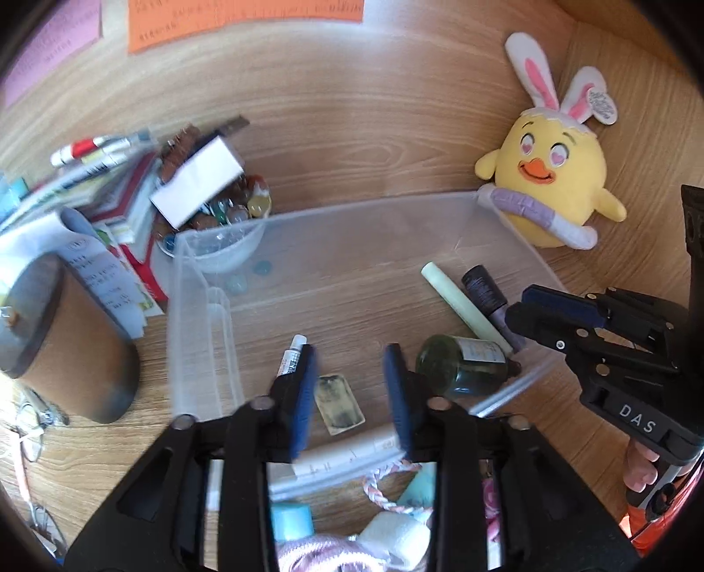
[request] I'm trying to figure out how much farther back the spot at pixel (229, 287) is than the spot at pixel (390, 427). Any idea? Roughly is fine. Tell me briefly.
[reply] Estimated 56 mm.
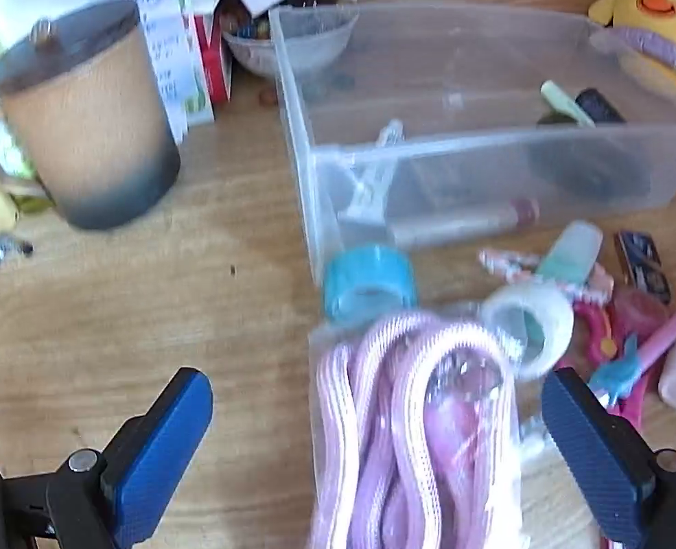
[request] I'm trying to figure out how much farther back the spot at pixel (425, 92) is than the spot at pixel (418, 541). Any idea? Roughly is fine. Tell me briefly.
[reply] Estimated 182 mm.
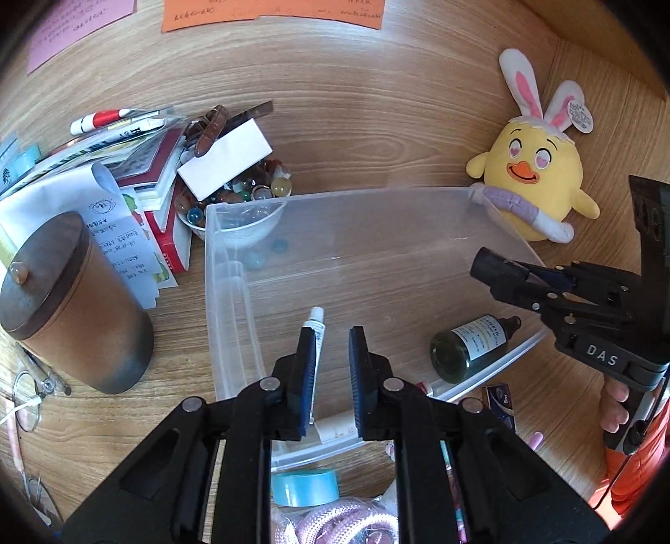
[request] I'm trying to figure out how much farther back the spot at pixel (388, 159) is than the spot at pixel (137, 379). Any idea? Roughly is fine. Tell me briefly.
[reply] Estimated 166 mm.
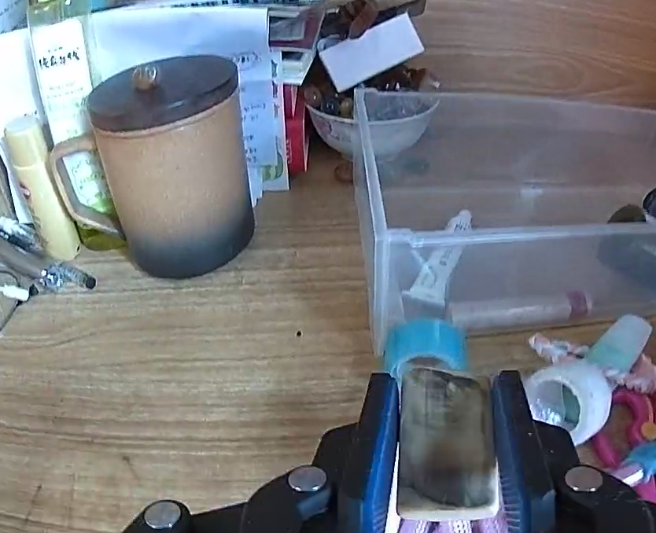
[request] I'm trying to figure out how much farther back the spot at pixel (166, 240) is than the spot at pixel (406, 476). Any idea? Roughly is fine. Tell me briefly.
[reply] Estimated 165 mm.
